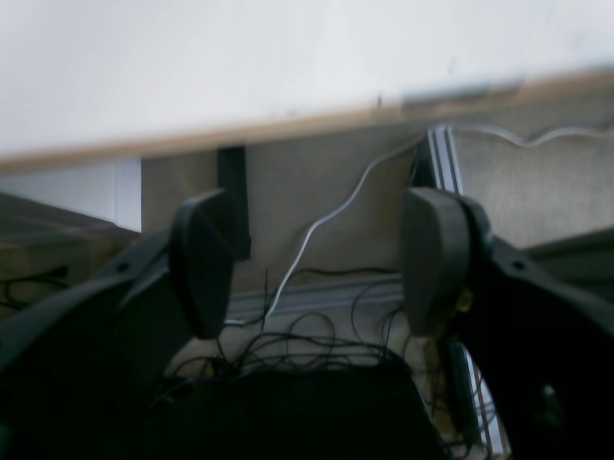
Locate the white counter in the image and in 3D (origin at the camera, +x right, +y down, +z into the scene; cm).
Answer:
(231, 64), at (-4.0, -8.9, 19.0)

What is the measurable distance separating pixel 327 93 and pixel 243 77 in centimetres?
4.7

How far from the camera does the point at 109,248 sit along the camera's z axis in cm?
106.3

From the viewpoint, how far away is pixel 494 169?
3.042 feet

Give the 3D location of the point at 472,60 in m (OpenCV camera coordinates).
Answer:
(0.081, -0.082, 0.165)

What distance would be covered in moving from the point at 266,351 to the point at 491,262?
961 mm

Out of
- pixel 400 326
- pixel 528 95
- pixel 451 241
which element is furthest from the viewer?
pixel 400 326

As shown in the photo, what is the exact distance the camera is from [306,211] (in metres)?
1.01

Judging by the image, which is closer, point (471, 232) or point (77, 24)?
point (471, 232)

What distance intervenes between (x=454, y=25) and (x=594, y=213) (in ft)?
3.21

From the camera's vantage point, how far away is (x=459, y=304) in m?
0.08

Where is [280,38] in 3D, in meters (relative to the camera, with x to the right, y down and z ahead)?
(-0.014, -0.102, 0.187)

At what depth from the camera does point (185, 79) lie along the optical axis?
0.640ft

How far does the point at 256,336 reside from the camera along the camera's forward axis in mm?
979

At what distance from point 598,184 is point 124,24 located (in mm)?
1102

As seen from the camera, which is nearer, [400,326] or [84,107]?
[84,107]

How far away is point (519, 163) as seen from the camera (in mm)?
915

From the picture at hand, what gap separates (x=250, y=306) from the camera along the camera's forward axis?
994mm
